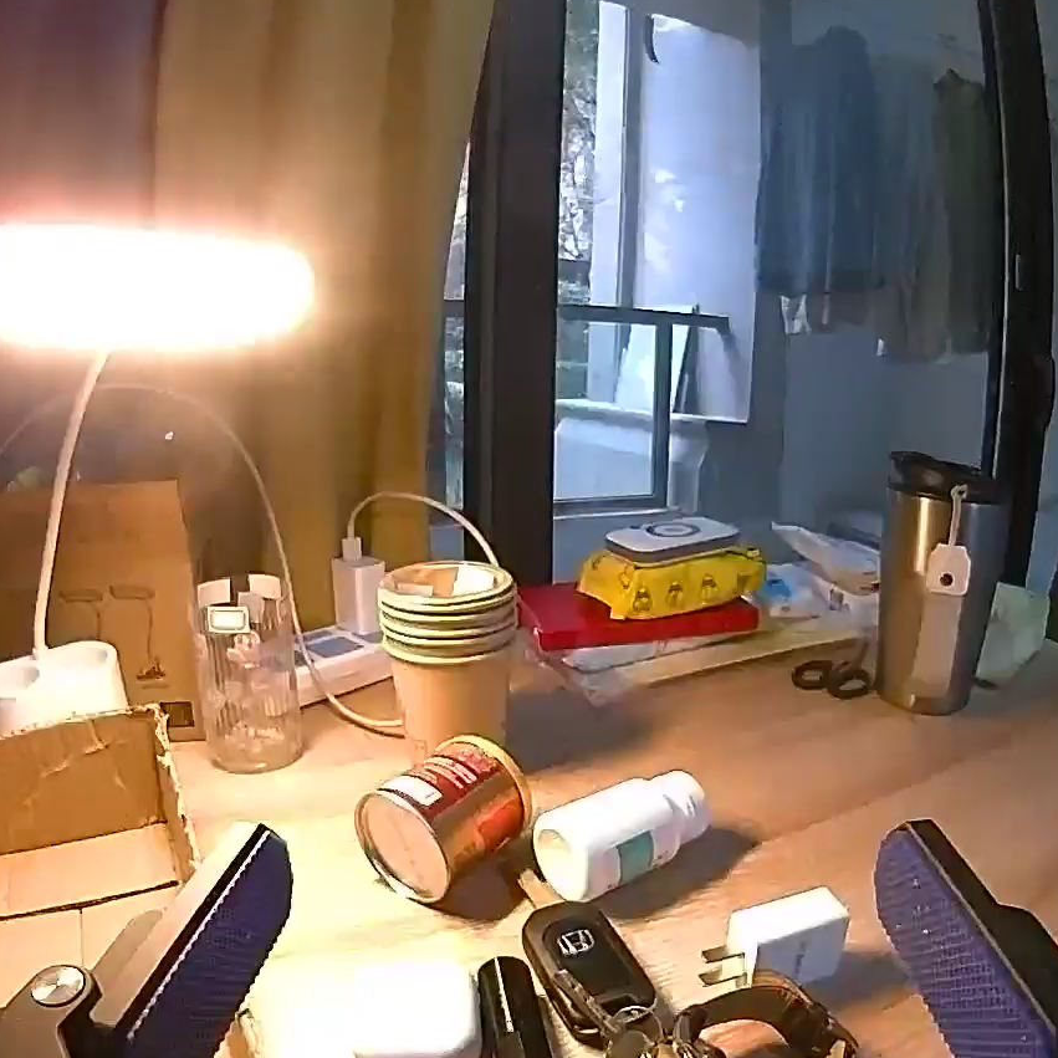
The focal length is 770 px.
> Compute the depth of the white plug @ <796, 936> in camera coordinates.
25.1 centimeters
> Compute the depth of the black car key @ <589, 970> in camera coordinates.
25.8 centimeters
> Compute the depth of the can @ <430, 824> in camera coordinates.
29.7 centimeters
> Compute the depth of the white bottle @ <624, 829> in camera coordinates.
31.4 centimeters
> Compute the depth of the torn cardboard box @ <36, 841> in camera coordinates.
30.2 centimeters
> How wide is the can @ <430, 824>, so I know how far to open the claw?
4.9 centimeters
